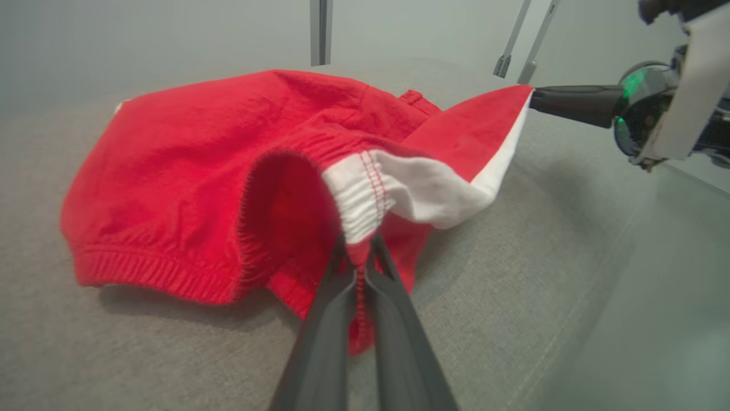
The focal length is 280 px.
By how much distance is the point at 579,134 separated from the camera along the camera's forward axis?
1.213 ft

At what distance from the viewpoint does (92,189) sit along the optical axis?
0.462 feet

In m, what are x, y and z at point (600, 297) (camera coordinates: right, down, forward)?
(0.176, 0.060, 0.202)

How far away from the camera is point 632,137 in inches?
8.02

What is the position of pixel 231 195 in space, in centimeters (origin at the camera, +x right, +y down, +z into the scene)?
(-7.3, -1.2, 15.4)

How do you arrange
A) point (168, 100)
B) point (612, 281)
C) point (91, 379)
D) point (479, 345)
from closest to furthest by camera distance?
1. point (91, 379)
2. point (479, 345)
3. point (168, 100)
4. point (612, 281)

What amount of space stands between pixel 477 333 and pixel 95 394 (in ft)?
0.583

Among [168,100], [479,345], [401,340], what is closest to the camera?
[401,340]

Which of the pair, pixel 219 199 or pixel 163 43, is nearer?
pixel 219 199

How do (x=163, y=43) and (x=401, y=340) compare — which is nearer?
(x=401, y=340)

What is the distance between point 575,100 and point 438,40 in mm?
926

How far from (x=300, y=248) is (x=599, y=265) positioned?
0.235 meters

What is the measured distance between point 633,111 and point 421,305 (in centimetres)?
20.7

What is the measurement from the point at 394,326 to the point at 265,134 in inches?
7.08

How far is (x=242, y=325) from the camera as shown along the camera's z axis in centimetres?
13.1

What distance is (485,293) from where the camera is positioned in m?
0.173

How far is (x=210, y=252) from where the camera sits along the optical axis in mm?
139

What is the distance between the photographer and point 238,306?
0.136 meters

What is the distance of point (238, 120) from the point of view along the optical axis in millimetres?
190

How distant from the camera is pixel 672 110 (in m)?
0.170

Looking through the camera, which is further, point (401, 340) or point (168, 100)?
point (168, 100)

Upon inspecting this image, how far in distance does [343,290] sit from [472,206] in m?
0.084

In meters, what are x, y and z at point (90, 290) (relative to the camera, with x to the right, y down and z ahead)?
(-0.131, 0.035, 0.127)
